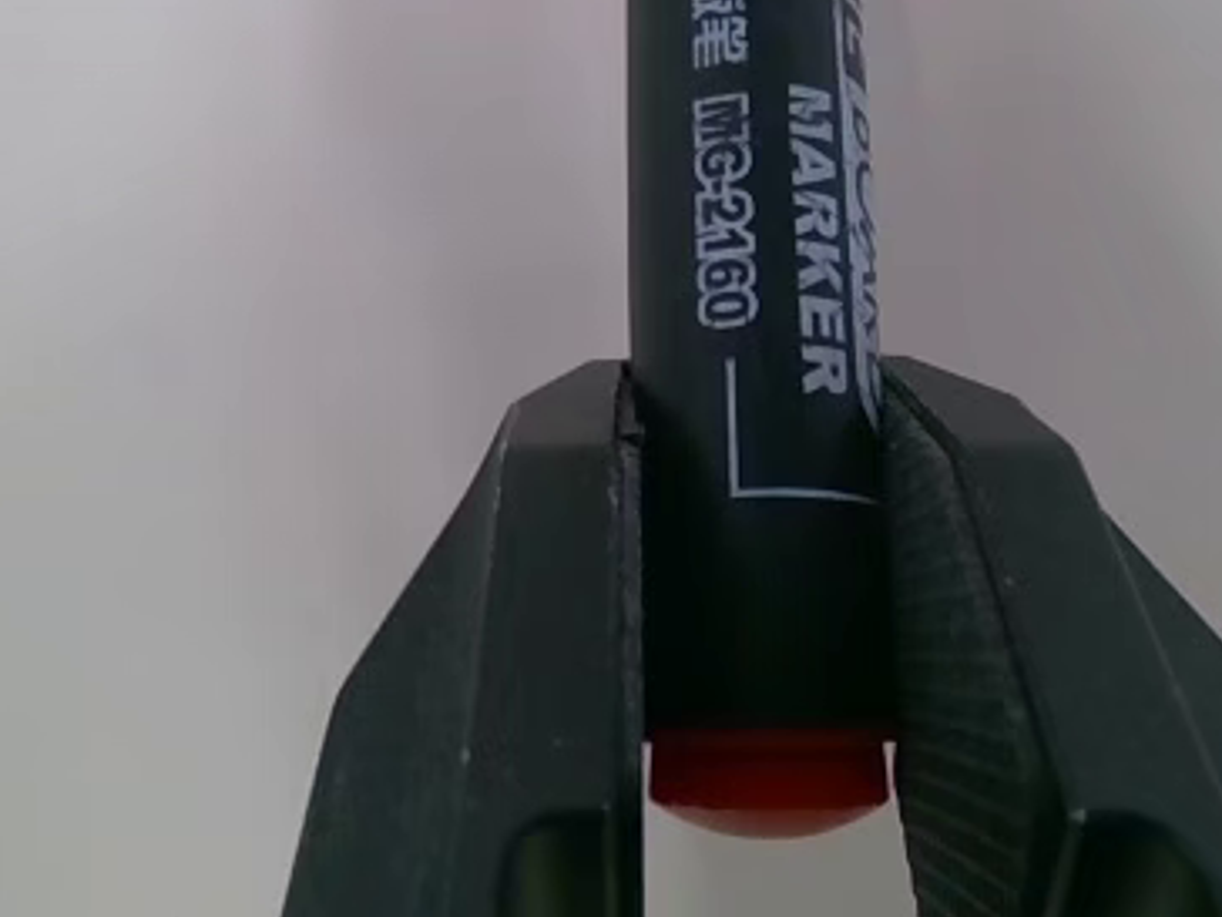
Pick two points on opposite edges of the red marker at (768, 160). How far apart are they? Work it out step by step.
Physical size ≈ 1.7 cm
Endpoints: (630, 167), (872, 156)
Apparent size = √((872 − 630)² + (167 − 156)²) = 242 px
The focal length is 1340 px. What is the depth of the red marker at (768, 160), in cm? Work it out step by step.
Distance = focal length × physical size ÷ apparent size = 1340 × 1.7 ÷ 242 = 9.4 cm
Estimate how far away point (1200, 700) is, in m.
0.063
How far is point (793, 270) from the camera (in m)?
0.089
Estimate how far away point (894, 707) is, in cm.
8.2
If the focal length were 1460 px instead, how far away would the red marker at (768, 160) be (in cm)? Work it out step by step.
Distance = focal length × physical size ÷ apparent size = 1460 × 1.7 ÷ 242 = 10.3 cm
